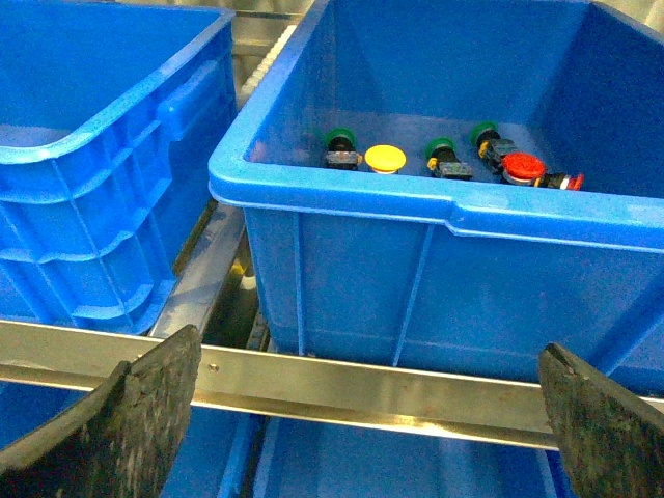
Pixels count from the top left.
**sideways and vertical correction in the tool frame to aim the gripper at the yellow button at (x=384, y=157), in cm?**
Right 4.9 centimeters, down 6.5 centimeters.

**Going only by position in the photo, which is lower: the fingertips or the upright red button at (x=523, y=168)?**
The fingertips.

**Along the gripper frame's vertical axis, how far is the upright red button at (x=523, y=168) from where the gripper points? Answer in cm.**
Down 8.1 centimeters.

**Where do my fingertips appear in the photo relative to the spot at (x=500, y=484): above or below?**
Above.

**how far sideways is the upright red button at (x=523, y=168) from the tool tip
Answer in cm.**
Right 21.0 centimeters.

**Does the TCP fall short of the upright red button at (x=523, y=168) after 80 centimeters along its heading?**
No.

